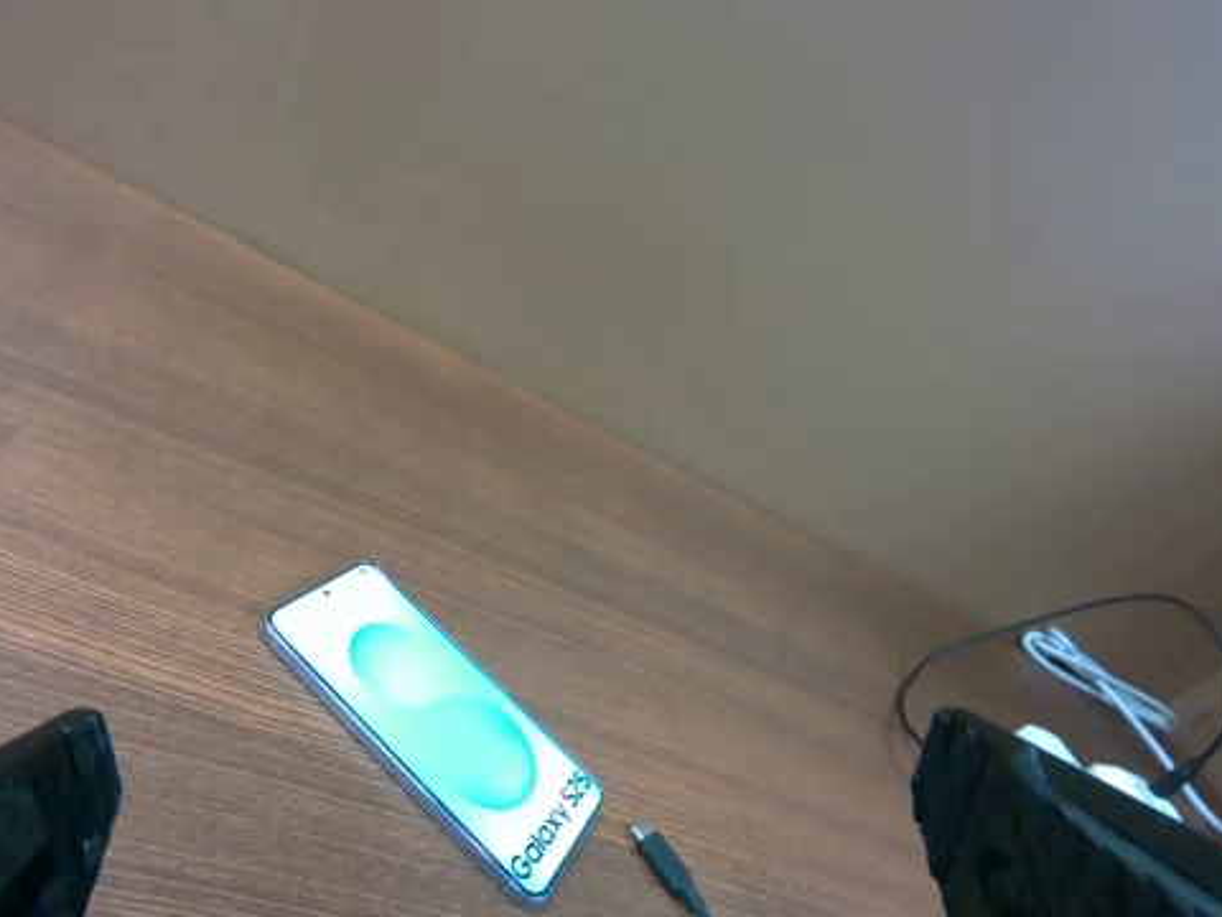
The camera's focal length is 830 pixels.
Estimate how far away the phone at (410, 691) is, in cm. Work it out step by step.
Real size ≈ 14.3 cm
Edge pixels: (313, 591), (572, 858)
Size in pixels = √((572 − 313)² + (858 − 591)²) = 372 px
Distance = focal length × real size ÷ size in pixels = 830 × 14.3 ÷ 372 = 31.9 cm
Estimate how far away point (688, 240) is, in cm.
59.1
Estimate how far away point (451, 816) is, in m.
0.290
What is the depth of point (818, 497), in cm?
73.0
